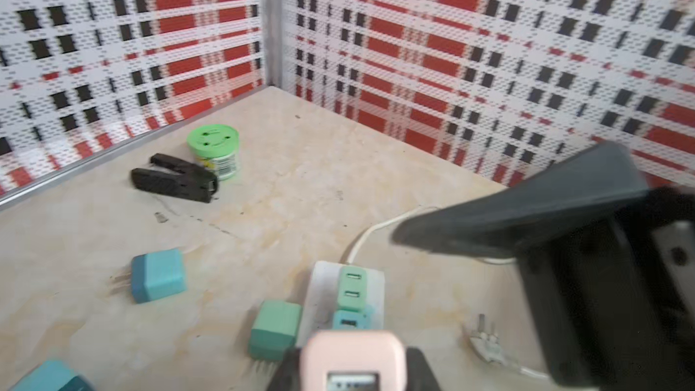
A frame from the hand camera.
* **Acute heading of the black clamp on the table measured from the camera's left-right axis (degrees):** 8 degrees
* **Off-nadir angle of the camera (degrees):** 50 degrees
